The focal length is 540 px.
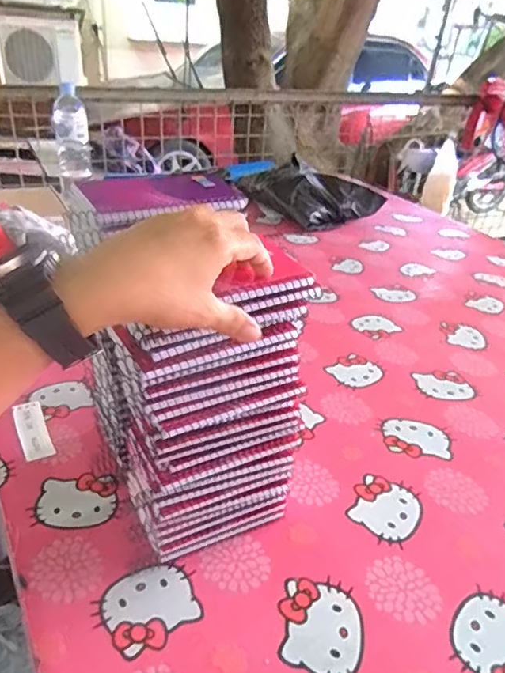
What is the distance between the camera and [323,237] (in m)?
1.261

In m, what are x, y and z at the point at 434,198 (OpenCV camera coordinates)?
(0.653, -0.493, 1.997)

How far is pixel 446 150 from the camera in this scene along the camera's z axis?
6.416 ft

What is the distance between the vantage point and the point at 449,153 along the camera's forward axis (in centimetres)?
195.7

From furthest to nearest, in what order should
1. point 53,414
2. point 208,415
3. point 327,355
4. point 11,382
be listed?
point 327,355 → point 53,414 → point 208,415 → point 11,382

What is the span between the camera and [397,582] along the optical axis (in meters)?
0.473

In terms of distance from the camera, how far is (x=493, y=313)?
982mm

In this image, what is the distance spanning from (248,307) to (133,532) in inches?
10.33

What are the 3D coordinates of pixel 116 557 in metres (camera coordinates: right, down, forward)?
(-0.125, 0.203, 0.474)

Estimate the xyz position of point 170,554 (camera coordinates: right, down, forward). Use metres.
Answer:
(-0.074, 0.199, 0.470)

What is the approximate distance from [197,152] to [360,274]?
78.7 cm

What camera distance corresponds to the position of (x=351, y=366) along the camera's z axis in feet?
2.577

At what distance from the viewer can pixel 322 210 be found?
4.323 ft

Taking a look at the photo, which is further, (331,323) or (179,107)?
(179,107)

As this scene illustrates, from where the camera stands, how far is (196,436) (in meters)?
0.425

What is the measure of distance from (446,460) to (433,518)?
0.325 ft

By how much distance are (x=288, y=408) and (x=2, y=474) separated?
32.2 centimetres

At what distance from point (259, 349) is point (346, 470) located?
0.824 ft

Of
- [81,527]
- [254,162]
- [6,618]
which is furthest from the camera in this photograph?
[254,162]

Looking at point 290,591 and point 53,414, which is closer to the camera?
point 290,591

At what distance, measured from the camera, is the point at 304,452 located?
613mm

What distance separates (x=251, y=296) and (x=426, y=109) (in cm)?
184.2
